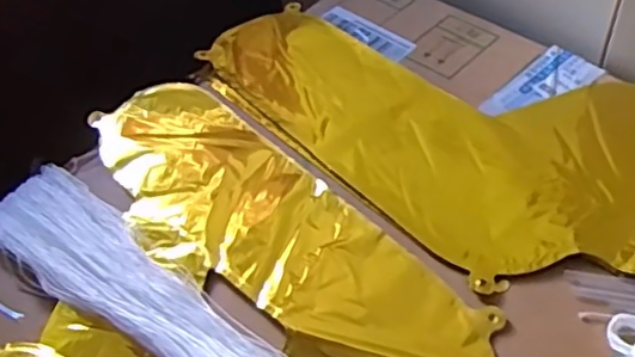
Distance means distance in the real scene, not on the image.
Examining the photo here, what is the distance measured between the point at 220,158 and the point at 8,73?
54.1cm

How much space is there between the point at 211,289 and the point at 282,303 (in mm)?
53

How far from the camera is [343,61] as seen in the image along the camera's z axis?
636 mm

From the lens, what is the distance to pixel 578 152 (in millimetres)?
547

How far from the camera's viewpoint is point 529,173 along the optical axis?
53.3 cm

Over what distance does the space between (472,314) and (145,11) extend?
0.755m

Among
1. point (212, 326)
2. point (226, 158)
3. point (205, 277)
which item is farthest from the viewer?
point (226, 158)

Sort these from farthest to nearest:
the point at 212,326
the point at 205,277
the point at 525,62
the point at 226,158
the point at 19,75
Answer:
the point at 19,75 > the point at 525,62 > the point at 226,158 > the point at 205,277 > the point at 212,326

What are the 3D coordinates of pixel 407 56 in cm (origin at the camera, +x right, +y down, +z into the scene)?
(8.1, -11.0, 63.9)

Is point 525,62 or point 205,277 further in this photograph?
point 525,62

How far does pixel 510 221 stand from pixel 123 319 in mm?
269

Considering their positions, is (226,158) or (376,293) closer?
(376,293)

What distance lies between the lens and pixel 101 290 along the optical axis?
1.536 feet

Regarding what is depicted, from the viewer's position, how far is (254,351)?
43.3 centimetres

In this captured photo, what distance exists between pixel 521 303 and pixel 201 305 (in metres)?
0.206

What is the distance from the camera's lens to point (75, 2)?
37.89 inches

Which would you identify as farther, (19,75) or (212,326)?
(19,75)

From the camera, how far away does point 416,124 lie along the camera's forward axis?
577 millimetres

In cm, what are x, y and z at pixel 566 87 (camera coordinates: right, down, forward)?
(20.9, -7.7, 60.3)

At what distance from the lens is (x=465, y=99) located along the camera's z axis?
595 millimetres

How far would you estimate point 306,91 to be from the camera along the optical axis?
0.609 metres

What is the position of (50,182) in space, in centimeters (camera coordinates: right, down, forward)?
(-20.7, 0.3, 54.9)

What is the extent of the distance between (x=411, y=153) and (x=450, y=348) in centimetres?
16.6
